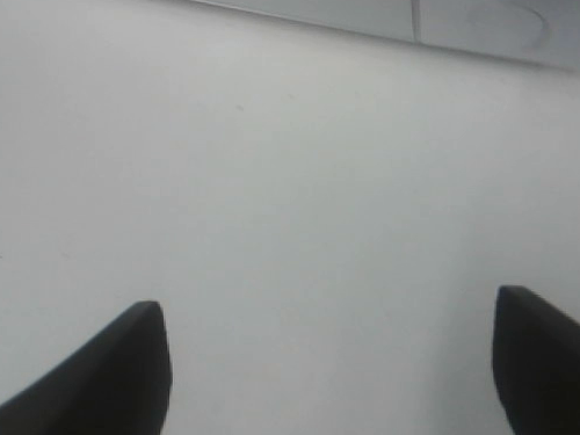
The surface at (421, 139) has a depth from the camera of 32.0 centimetres.
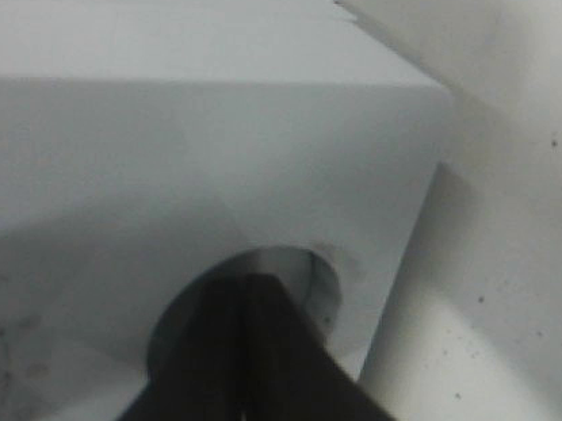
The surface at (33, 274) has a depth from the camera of 8.8 centimetres.
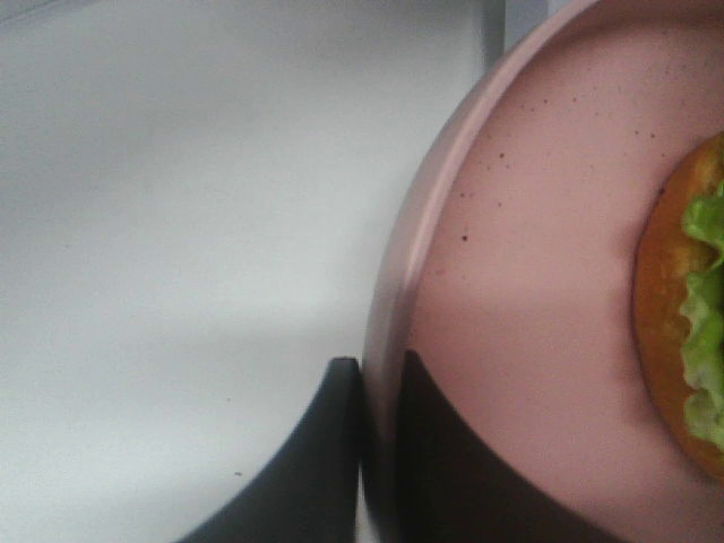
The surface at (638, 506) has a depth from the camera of 16.0 centimetres.
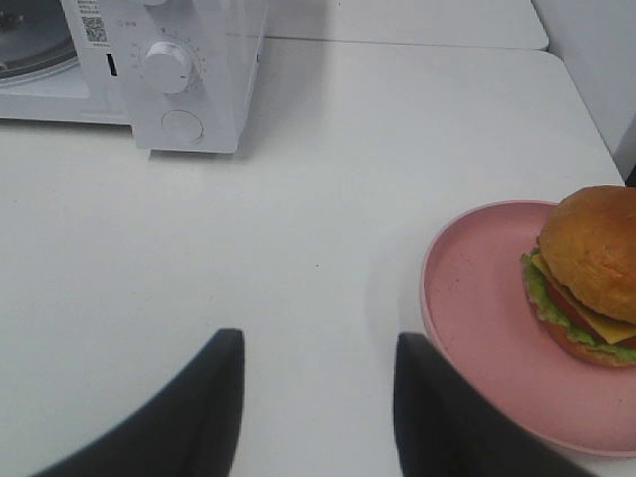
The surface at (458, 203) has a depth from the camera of 47.7 centimetres.
